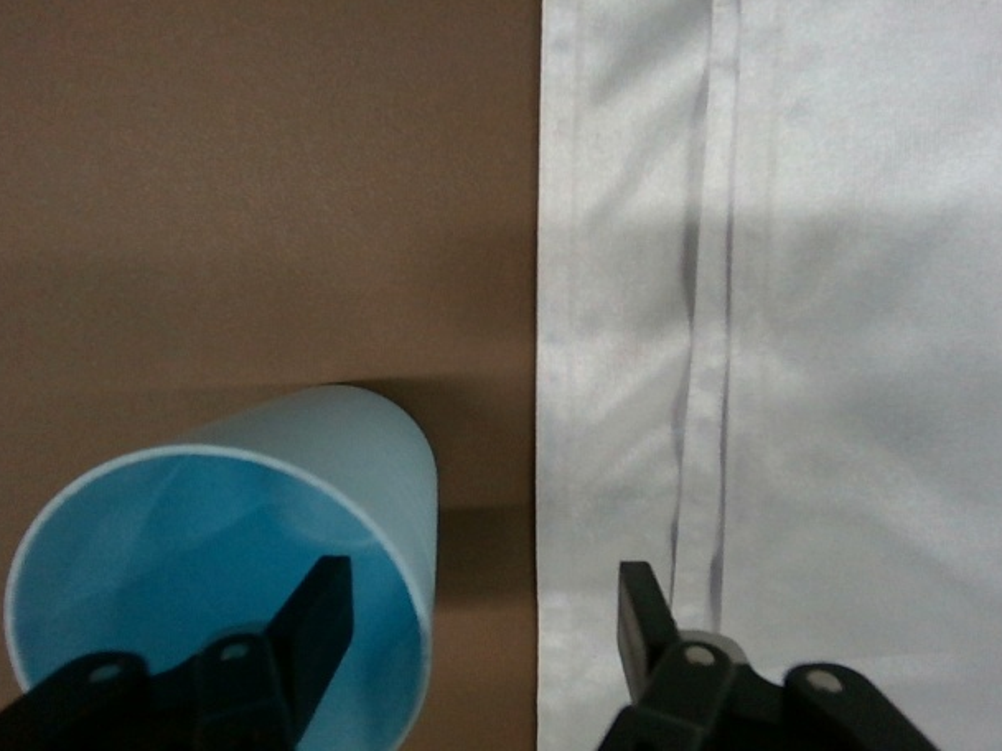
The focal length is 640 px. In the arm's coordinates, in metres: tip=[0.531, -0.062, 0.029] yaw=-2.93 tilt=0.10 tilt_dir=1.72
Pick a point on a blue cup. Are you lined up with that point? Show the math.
Blue cup: pixel (224, 555)
Going straight down, the gripper lands at: (491, 541)
Gap right in the image ≈ -0.073 m
Gap up in the image ≈ 0.007 m, ignoring height (the point only appears below the landing spot because of the viewpoint)
Image right, in the arm's axes = (cos(yaw), sin(yaw)) = (cos(-2.93), sin(-2.93)) = (-0.978, -0.210)
Image up, in the arm's axes = (-sin(yaw), cos(yaw)) = (0.210, -0.978)
Move = gap right × image right + gap up × image up = -0.073 × (-0.978, -0.210) + 0.007 × (0.210, -0.978) = (0.073, 0.008) m
New position = tip + move = (0.531, -0.062) + (0.073, 0.008) = (0.604, -0.054) m
Distance to move = √(0.073² + 0.008²) = 0.073 m
Lined up (within 0.02 m)? 0.073 ≥ 0.02, so no
